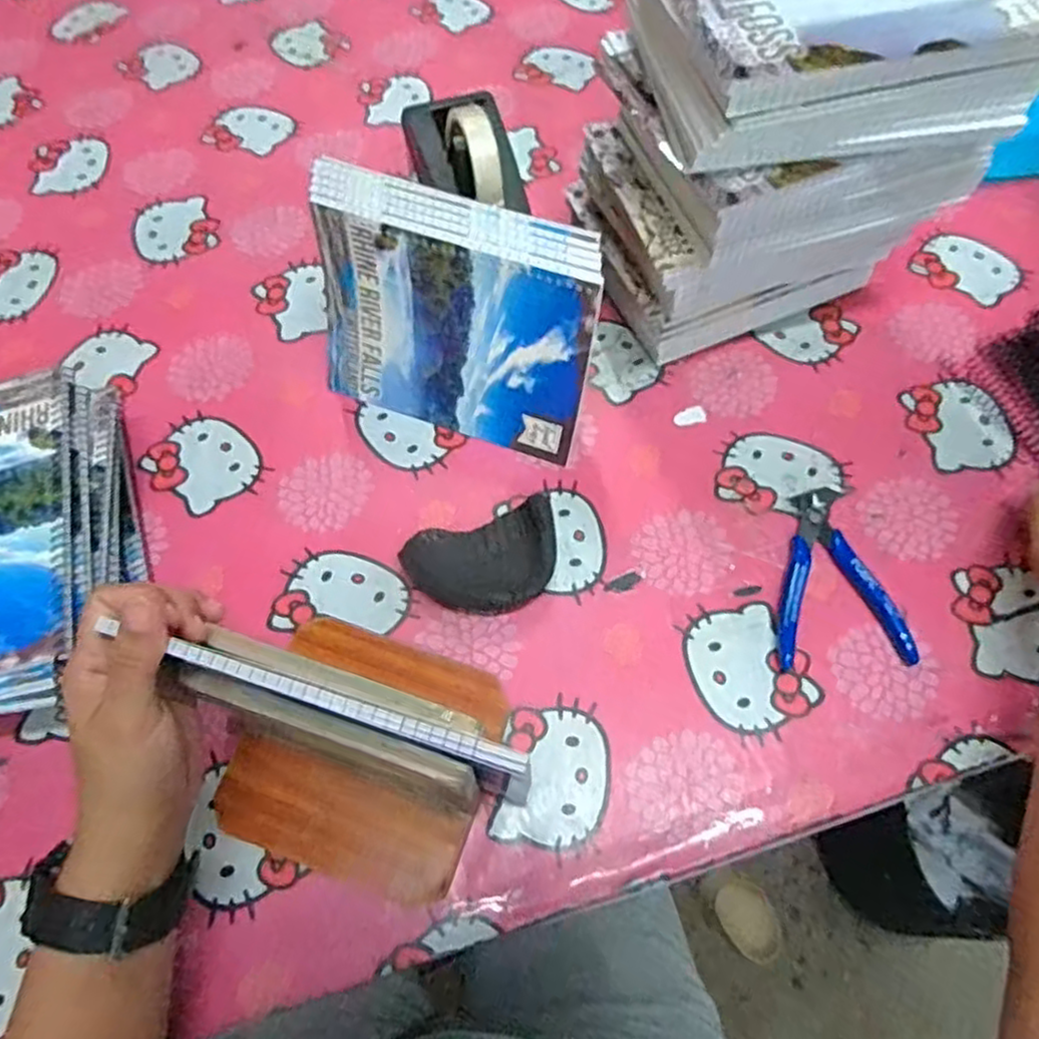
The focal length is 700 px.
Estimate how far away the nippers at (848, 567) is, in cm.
46.9
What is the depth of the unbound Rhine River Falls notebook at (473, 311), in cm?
48.5
